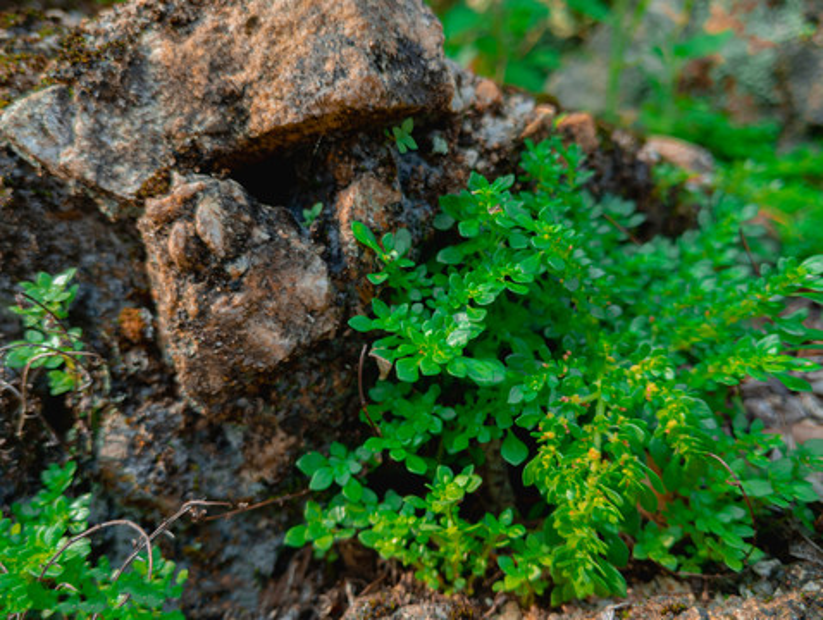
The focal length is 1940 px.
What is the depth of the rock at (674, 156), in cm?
61.2
